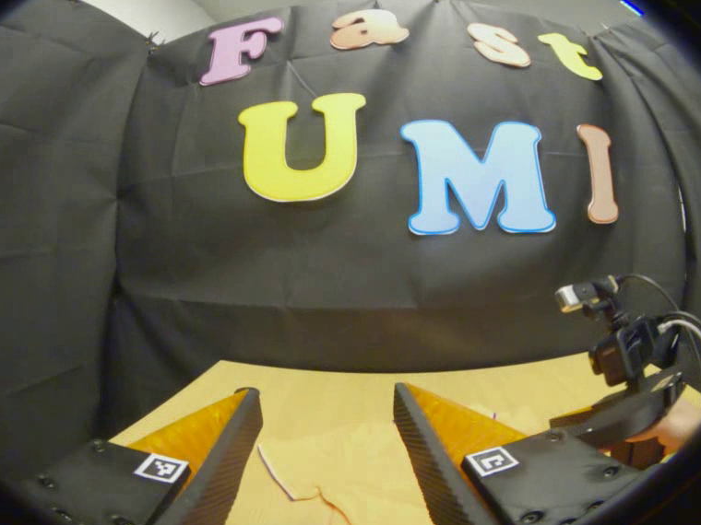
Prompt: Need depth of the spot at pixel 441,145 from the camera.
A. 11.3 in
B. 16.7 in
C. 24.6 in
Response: C. 24.6 in

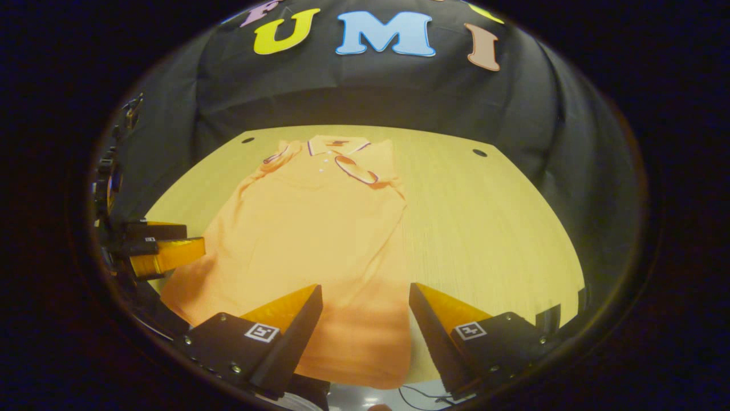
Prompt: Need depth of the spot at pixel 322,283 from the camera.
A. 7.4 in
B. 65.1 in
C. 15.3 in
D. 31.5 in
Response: A. 7.4 in

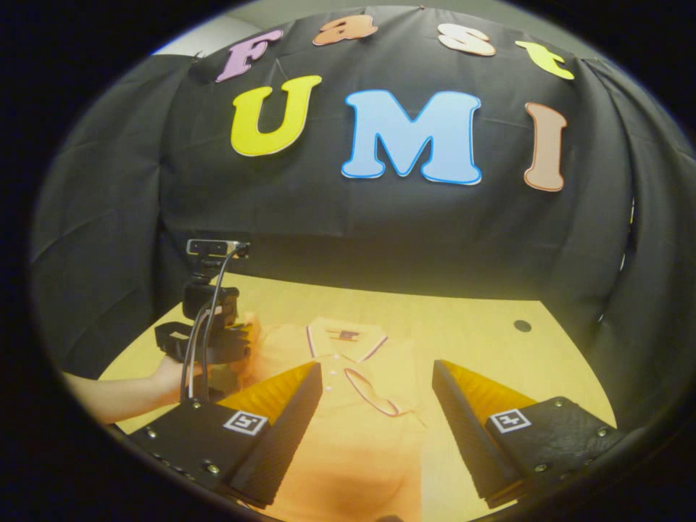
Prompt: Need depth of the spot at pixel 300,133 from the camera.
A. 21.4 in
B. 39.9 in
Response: A. 21.4 in

